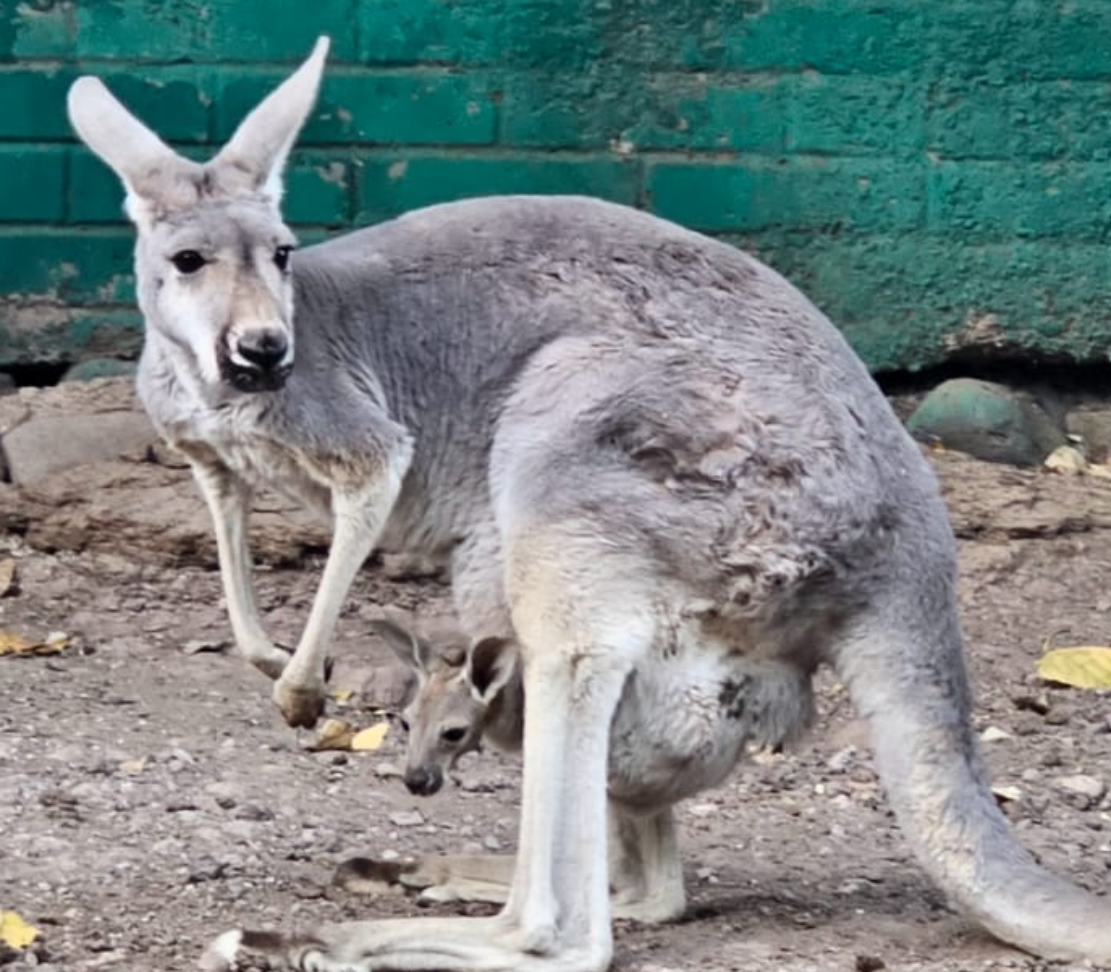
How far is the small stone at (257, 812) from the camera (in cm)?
494.1
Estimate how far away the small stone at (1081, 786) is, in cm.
524.2
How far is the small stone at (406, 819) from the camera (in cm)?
501.6
